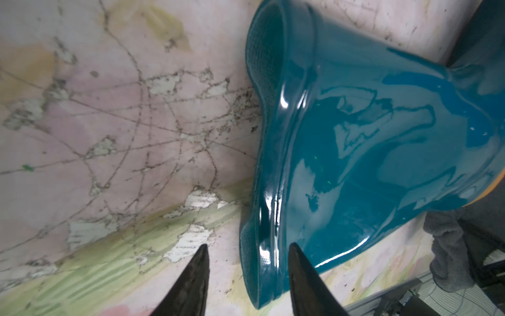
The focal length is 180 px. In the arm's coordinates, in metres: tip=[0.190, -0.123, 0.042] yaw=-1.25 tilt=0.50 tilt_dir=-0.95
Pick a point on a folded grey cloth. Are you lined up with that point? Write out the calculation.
Folded grey cloth: pixel (445, 246)
Spot straight below the gripper: (228, 218)
Gap right in the picture ≈ 0.316 m
Gap up in the picture ≈ -0.126 m
Picture right, in the arm's axes = (cos(yaw), sin(yaw)) = (cos(-1.25), sin(-1.25)) = (0.315, -0.949)
Picture up, in the arm's axes = (-sin(yaw), cos(yaw)) = (0.949, 0.315)
Move = gap right × picture right + gap up × picture up = 0.316 × (0.315, -0.949) + (-0.126) × (0.949, 0.315) = (-0.020, -0.340) m
New position = tip + move = (0.190, -0.123) + (-0.020, -0.340) = (0.170, -0.463) m
Length of the move = √((-0.020)² + (-0.340)²) = 0.341 m
Lined up (within 0.02 m)? 0.341 ≥ 0.02, so no
